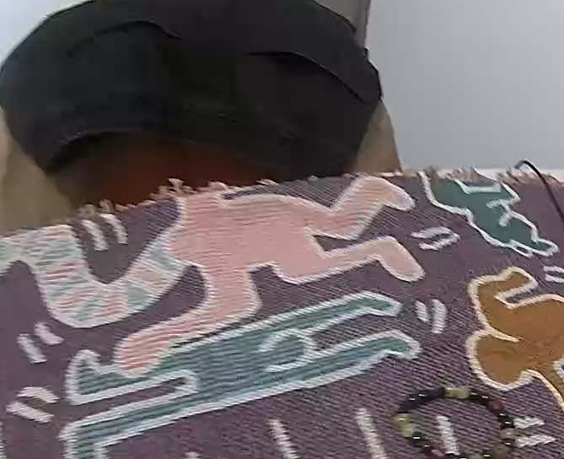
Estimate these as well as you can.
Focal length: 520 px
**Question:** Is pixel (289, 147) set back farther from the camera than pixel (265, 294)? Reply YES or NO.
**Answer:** YES.

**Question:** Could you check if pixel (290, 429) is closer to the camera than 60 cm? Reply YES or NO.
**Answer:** YES.

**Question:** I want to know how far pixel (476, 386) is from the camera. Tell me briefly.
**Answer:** Somewhere near 29.7 cm.

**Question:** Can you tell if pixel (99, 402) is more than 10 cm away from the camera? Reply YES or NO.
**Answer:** YES.

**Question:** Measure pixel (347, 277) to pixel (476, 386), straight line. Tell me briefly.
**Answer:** Roughly 13.0 cm in a straight line.

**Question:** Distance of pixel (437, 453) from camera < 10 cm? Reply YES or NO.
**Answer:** NO.

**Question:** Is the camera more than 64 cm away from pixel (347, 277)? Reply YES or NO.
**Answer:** NO.

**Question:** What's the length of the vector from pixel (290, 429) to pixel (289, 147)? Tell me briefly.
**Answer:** Roughly 40.8 cm in a straight line.

